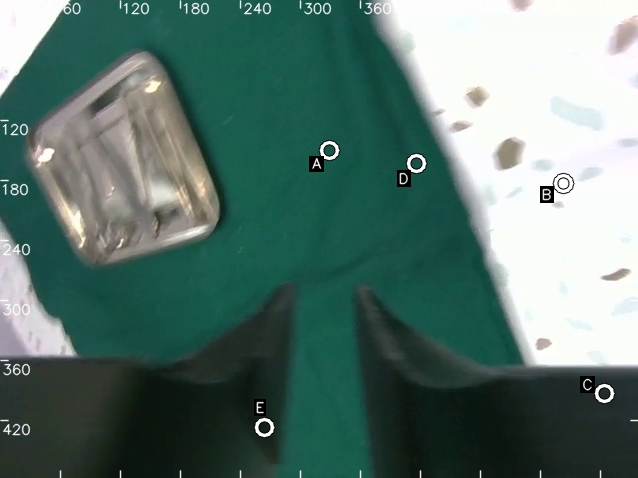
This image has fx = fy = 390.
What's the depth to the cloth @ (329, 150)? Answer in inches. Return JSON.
{"value_in": 11.0}
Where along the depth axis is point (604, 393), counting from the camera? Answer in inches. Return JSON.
{"value_in": 1.2}
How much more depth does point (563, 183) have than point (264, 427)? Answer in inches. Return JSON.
{"value_in": 5.8}
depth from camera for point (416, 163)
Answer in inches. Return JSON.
{"value_in": 10.1}
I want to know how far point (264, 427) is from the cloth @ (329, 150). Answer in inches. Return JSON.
{"value_in": 9.1}
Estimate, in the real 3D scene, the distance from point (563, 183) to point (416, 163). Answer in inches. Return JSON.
{"value_in": 3.4}
